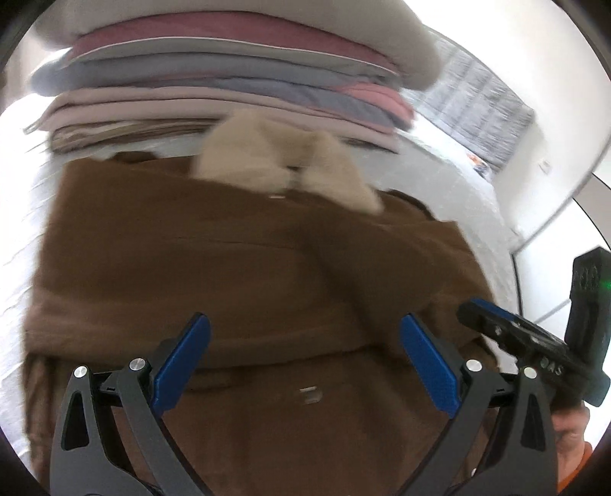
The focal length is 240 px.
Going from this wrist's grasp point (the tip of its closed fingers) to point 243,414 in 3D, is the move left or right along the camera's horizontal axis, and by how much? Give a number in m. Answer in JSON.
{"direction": "left", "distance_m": 0.047}

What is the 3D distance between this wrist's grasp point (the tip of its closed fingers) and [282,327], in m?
0.083

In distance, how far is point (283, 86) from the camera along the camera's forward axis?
15.34 inches

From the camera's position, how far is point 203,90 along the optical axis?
1.064ft

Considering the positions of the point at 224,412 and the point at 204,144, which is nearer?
the point at 224,412

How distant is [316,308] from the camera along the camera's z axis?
228 mm

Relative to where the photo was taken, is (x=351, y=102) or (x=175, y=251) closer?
(x=175, y=251)

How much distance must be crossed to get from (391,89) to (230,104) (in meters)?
0.408

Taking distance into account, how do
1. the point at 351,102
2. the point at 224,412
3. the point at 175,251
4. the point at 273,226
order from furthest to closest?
the point at 351,102 > the point at 273,226 > the point at 175,251 > the point at 224,412

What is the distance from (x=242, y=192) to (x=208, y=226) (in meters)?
0.060

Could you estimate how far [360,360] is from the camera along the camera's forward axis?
209 millimetres

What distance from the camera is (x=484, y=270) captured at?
43.6 centimetres

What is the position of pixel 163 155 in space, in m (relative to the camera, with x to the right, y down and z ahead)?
(-0.219, -0.151, 0.296)

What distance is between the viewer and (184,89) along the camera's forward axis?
1.004 ft

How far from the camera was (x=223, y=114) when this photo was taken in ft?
1.147

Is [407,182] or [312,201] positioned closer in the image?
[312,201]

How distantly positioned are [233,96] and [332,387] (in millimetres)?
472

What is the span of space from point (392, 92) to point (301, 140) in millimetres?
347

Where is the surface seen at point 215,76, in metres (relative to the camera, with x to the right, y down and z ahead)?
(-0.166, -0.330, 0.328)

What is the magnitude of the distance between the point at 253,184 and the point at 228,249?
9.1cm

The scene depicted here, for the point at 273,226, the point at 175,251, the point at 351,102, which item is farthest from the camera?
the point at 351,102

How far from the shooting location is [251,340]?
0.187 m

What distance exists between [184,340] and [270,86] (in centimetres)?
46.9

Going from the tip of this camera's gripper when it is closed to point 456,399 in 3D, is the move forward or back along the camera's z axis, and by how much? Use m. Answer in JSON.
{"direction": "back", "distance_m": 0.075}

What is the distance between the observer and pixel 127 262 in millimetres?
176

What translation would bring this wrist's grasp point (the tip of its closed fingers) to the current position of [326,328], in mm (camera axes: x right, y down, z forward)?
(20, 37, 87)

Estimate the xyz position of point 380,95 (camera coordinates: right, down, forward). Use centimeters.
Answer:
(18.6, -38.7, 46.5)
